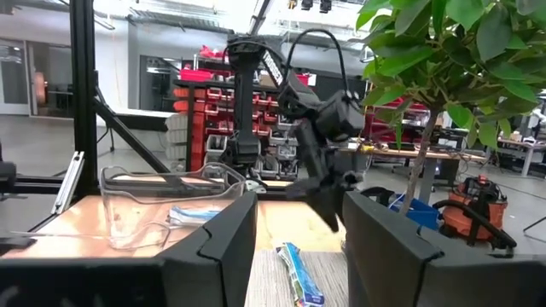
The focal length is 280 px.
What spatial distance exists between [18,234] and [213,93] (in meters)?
2.50

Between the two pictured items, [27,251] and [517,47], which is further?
[27,251]

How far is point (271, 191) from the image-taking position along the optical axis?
2.630 feet

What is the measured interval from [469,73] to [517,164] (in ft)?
17.38

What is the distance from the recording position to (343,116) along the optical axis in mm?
462

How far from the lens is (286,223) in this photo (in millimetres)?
646

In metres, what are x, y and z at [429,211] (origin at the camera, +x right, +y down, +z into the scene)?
(1.466, 0.533, 2.585)

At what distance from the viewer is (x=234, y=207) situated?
87mm

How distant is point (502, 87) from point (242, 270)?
0.29m

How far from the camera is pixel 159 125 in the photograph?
336.7 cm

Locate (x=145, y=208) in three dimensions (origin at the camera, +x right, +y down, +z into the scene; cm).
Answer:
(-27.0, 11.3, 57.5)

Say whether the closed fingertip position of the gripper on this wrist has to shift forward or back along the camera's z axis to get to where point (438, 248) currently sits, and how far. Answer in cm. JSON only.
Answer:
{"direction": "back", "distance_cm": 4.7}

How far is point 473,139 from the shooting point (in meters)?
0.30

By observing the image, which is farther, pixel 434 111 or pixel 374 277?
pixel 434 111

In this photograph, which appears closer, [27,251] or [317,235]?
[27,251]

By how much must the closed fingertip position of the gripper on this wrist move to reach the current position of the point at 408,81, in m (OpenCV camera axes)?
(0.122, -0.091, 0.161)

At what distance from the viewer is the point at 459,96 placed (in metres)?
0.27

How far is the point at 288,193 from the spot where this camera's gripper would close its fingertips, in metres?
0.35

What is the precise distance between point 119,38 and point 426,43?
16.843ft

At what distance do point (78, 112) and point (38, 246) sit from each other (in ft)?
1.07

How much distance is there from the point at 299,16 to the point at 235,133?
4.11 m

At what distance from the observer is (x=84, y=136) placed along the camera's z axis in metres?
0.64

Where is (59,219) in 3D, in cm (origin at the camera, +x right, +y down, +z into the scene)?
(-41.2, 12.5, 52.2)

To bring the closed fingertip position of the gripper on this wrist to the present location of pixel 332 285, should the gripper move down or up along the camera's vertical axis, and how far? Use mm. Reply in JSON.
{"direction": "down", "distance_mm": 188}

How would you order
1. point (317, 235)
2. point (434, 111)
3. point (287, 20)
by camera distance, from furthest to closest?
1. point (287, 20)
2. point (317, 235)
3. point (434, 111)

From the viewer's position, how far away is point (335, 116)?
469 millimetres

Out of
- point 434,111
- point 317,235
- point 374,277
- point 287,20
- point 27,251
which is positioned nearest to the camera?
point 374,277
